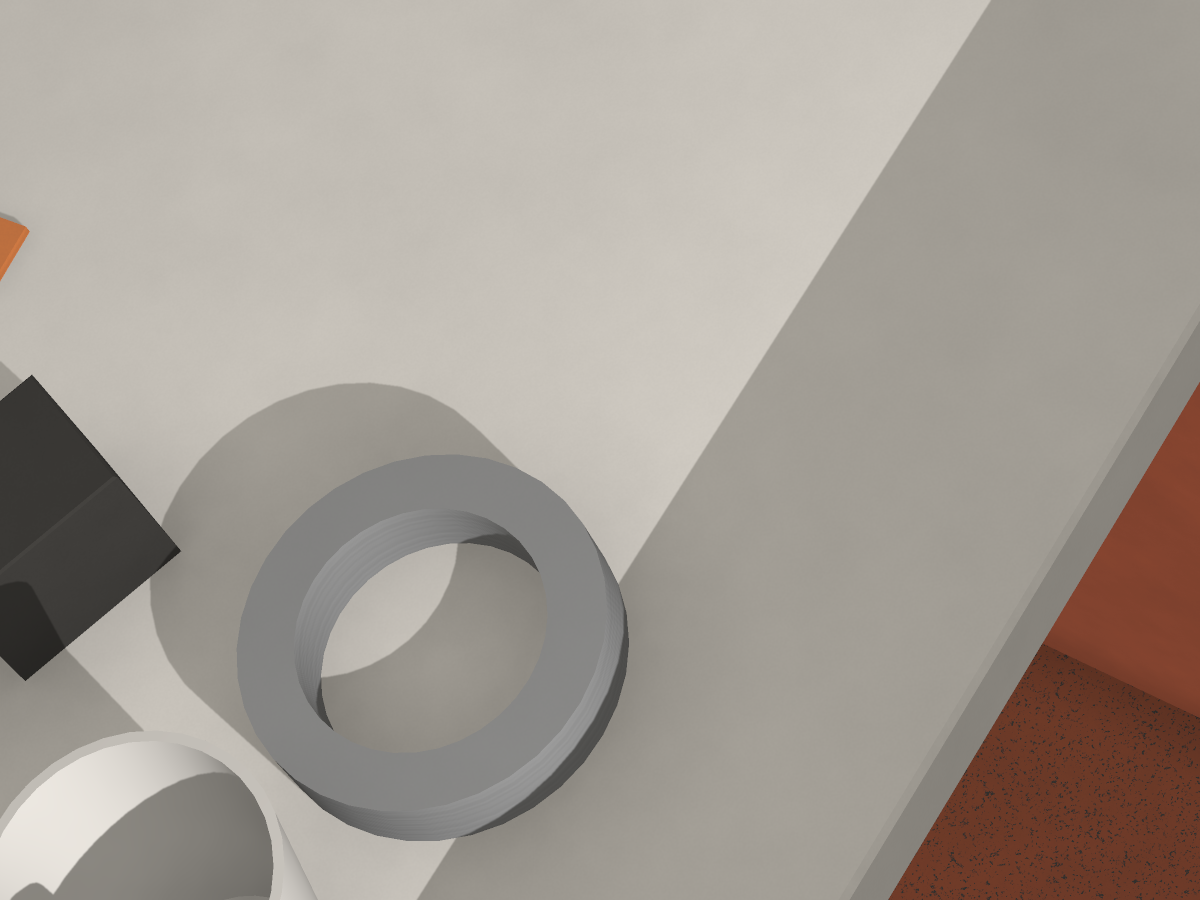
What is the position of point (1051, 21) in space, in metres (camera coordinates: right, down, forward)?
(0.136, -0.129, 1.164)

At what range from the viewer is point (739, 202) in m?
1.165

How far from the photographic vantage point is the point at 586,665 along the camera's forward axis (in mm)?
1083

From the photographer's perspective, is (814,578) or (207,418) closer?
(814,578)

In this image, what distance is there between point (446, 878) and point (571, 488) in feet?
0.406

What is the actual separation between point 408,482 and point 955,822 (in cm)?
91.0

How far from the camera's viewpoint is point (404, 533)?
1131 millimetres

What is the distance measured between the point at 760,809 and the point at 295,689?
0.139 meters

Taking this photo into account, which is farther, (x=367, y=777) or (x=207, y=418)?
(x=207, y=418)

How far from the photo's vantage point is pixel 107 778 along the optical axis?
104.7cm

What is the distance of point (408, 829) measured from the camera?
42.98 inches

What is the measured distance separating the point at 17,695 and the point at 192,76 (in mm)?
216

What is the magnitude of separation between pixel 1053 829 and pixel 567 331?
87.2 centimetres

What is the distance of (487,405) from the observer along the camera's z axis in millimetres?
1158

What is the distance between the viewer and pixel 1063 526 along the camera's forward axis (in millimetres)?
1089

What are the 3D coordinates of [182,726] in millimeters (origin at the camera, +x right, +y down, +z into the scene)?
(-123, 81, 1137)

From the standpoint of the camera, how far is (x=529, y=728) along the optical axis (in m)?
1.079

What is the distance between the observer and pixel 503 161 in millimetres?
1195

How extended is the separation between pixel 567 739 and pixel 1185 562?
0.749 meters

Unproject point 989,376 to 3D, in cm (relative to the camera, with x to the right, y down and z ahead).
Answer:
(11.3, -2.1, 111.6)
